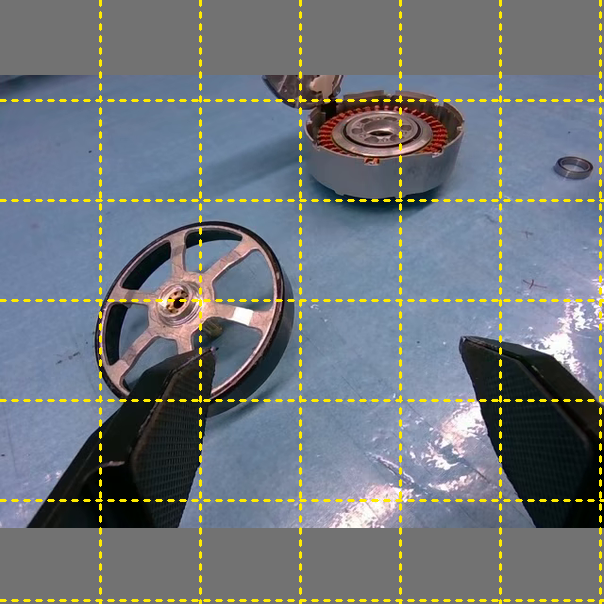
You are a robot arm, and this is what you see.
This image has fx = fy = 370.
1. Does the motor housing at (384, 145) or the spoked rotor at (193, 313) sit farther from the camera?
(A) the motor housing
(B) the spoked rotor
A
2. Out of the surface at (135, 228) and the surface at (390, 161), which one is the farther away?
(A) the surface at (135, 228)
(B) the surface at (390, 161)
A
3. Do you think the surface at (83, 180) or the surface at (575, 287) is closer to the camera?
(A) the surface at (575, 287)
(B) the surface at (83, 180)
A
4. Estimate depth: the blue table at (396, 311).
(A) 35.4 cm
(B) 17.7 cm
B
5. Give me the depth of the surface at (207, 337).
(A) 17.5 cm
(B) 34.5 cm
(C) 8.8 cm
A
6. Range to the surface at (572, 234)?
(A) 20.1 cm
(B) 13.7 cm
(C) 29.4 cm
A
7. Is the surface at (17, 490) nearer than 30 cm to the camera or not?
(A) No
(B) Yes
B
